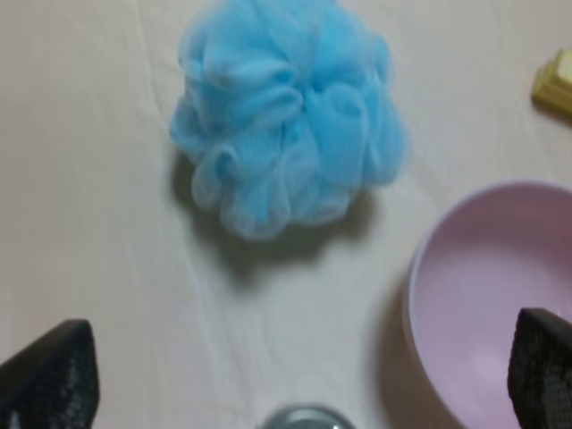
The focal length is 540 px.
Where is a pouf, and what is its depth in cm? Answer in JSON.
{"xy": [286, 111], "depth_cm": 26.6}
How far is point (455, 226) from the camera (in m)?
0.33
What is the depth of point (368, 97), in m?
0.29
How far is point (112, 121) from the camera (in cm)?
36.0
